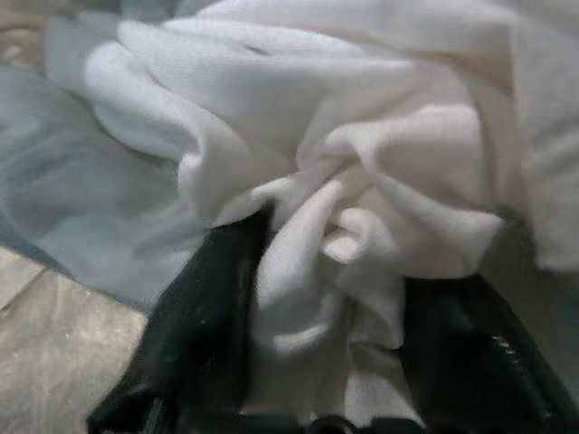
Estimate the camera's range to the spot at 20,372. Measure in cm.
71.9 centimeters

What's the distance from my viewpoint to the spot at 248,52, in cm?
7.4 centimeters

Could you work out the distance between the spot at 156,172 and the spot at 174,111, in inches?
0.9 inches

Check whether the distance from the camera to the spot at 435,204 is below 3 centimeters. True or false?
False

